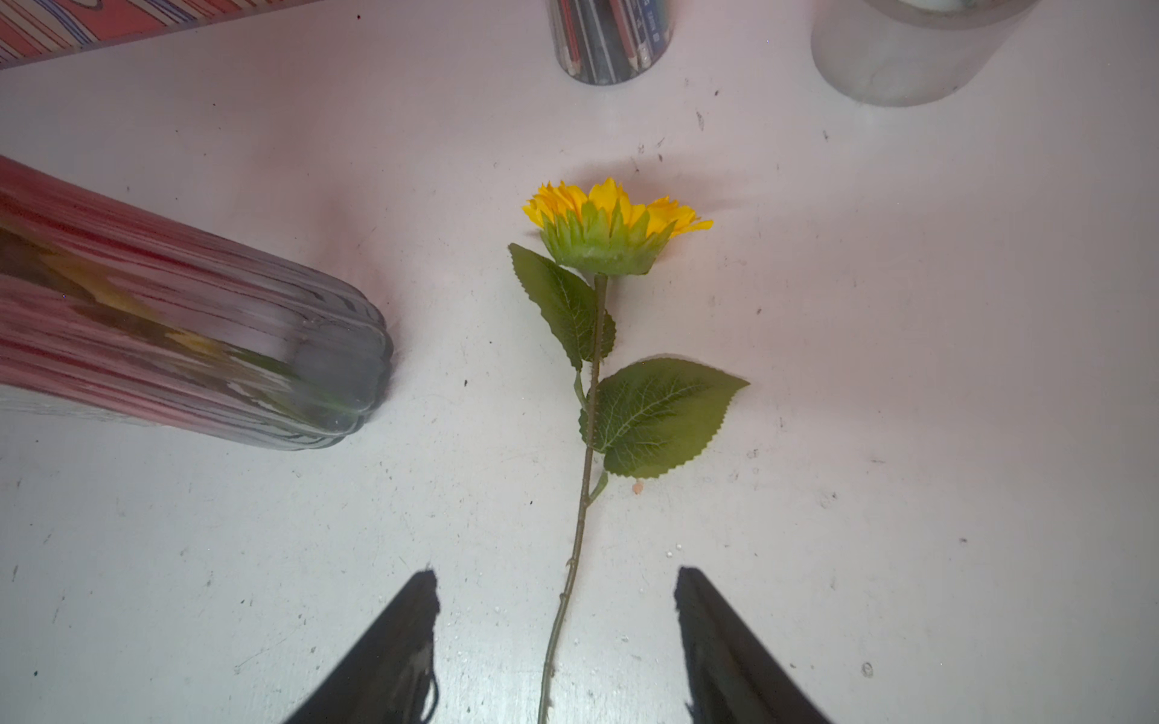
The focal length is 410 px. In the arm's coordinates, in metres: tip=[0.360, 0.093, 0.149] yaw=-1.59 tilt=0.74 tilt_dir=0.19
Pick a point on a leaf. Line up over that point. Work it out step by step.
Leaf: pixel (661, 403)
Where the gripper would land: (608, 526)
Offset right in the image: about 0.032 m
Offset up in the image: about 0.062 m
Image right, in the arm's axes = (cos(yaw), sin(yaw)) = (cos(-1.59), sin(-1.59)) = (-0.019, -1.000)
Image up, in the arm's axes = (-sin(yaw), cos(yaw)) = (1.000, -0.019)
Move = offset right * image right + offset up * image up = 0.032 * (-0.019, -1.000) + 0.062 * (1.000, -0.019) = (0.061, -0.033) m
Target = tip + move = (0.360, 0.093) + (0.061, -0.033) = (0.421, 0.060) m
Distance to move = sqrt(0.061^2 + (-0.033)^2) = 0.069 m
Lined up before moving (within 0.02 m)? 0.069 >= 0.02, so no
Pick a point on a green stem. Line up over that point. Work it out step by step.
Green stem: pixel (601, 280)
Where the gripper would land: (608, 526)
Offset right in the image: about 0.002 m
Offset up in the image: about 0.124 m
Image right, in the arm's axes = (cos(yaw), sin(yaw)) = (cos(-1.59), sin(-1.59)) = (-0.019, -1.000)
Image up, in the arm's axes = (-sin(yaw), cos(yaw)) = (1.000, -0.019)
Move = offset right * image right + offset up * image up = 0.002 * (-0.019, -1.000) + 0.124 * (1.000, -0.019) = (0.124, -0.004) m
Target = tip + move = (0.360, 0.093) + (0.124, -0.004) = (0.484, 0.089) m
Distance to move = sqrt(0.124^2 + (-0.004)^2) = 0.124 m
Lined up before moving (within 0.02 m)? 0.124 >= 0.02, so no
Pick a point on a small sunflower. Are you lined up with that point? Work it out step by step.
Small sunflower: pixel (601, 234)
Where the gripper would land: (608, 526)
Offset right in the image: about 0.004 m
Offset up in the image: about 0.132 m
Image right, in the arm's axes = (cos(yaw), sin(yaw)) = (cos(-1.59), sin(-1.59)) = (-0.019, -1.000)
Image up, in the arm's axes = (-sin(yaw), cos(yaw)) = (1.000, -0.019)
Move = offset right * image right + offset up * image up = 0.004 * (-0.019, -1.000) + 0.132 * (1.000, -0.019) = (0.132, -0.007) m
Target = tip + move = (0.360, 0.093) + (0.132, -0.007) = (0.492, 0.086) m
Distance to move = sqrt(0.132^2 + (-0.007)^2) = 0.132 m
Lined up (within 0.02 m)? 0.132 >= 0.02, so no
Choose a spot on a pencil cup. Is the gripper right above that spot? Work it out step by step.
Pencil cup: pixel (613, 36)
Where the gripper would land: (608, 526)
Offset right in the image: about 0.013 m
Offset up in the image: about 0.276 m
Image right, in the arm's axes = (cos(yaw), sin(yaw)) = (cos(-1.59), sin(-1.59)) = (-0.019, -1.000)
Image up, in the arm's axes = (-sin(yaw), cos(yaw)) = (1.000, -0.019)
Move = offset right * image right + offset up * image up = 0.013 * (-0.019, -1.000) + 0.276 * (1.000, -0.019) = (0.276, -0.018) m
Target = tip + move = (0.360, 0.093) + (0.276, -0.018) = (0.636, 0.075) m
Distance to move = sqrt(0.276^2 + (-0.018)^2) = 0.277 m
Lined up (within 0.02 m)? 0.277 >= 0.02, so no
